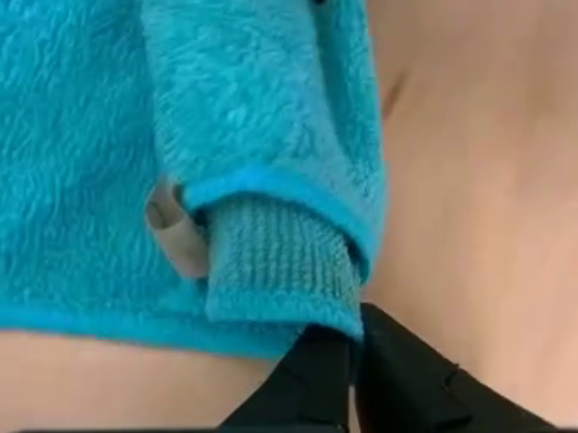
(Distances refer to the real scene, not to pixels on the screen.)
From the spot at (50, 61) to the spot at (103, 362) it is 7.6 centimeters.
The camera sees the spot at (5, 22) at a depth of 13.0 centimeters.
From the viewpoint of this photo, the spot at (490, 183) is 14.6 centimeters away.
